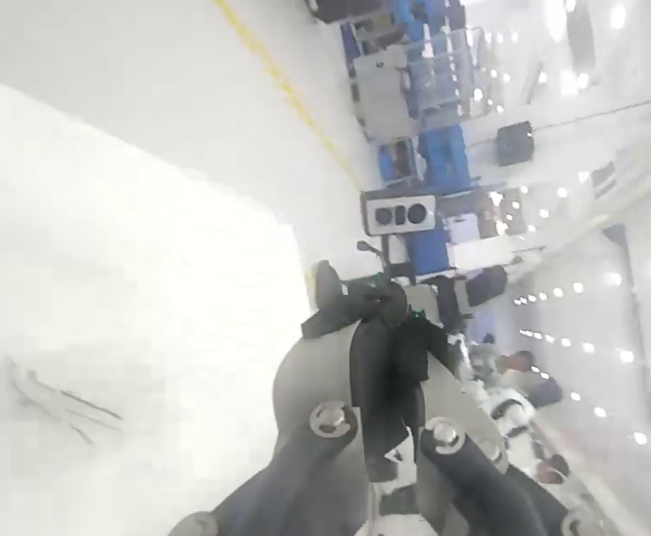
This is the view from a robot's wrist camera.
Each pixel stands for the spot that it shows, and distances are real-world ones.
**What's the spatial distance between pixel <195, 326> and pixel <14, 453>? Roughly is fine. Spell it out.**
Twenty-five centimetres

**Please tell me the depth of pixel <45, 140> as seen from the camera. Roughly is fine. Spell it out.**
Forty-four centimetres

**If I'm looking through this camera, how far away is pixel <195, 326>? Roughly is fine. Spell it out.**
Fifty-five centimetres

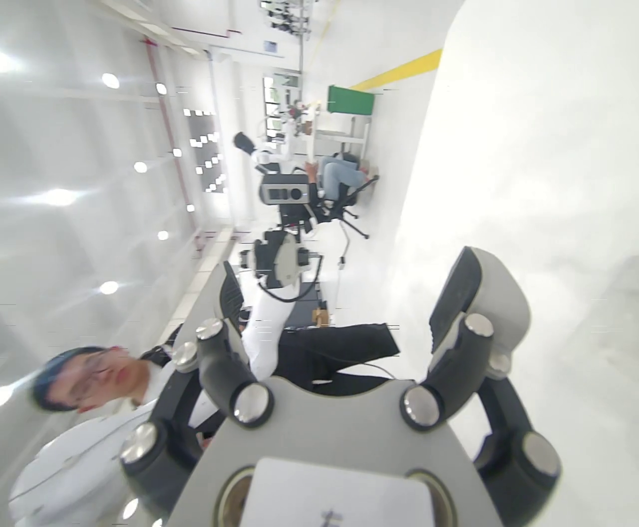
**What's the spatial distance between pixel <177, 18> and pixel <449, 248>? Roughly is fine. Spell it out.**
Seven hundred sixty-three centimetres

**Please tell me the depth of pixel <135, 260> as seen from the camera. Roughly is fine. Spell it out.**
Four hundred sixteen centimetres

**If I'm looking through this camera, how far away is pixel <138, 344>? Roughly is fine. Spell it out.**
Four hundred nineteen centimetres

